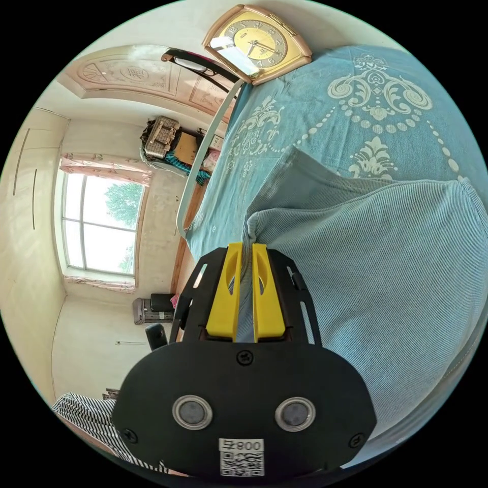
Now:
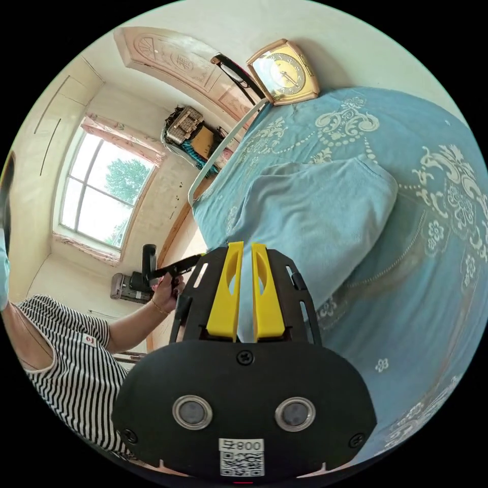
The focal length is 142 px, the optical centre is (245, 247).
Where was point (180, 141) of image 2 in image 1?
[161, 155]
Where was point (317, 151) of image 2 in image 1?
[358, 144]
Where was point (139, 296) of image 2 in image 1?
[162, 316]
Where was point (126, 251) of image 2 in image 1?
[140, 276]
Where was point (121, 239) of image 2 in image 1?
[132, 265]
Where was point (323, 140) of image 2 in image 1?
[359, 121]
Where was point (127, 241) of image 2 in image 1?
[138, 266]
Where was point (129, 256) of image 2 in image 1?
[143, 280]
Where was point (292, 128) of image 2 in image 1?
[292, 106]
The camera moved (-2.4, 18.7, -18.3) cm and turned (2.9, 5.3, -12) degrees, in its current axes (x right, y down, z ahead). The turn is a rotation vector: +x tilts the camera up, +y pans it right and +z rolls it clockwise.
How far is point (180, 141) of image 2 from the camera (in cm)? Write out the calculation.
Match in image 1: (161, 155)
Lens distortion: too large to triangulate
Depth by eye ≈ 172.9 cm
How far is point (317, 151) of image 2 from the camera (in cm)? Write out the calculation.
Match in image 1: (358, 144)
Lens distortion: too large to triangulate
Depth by eye ≈ 36.7 cm
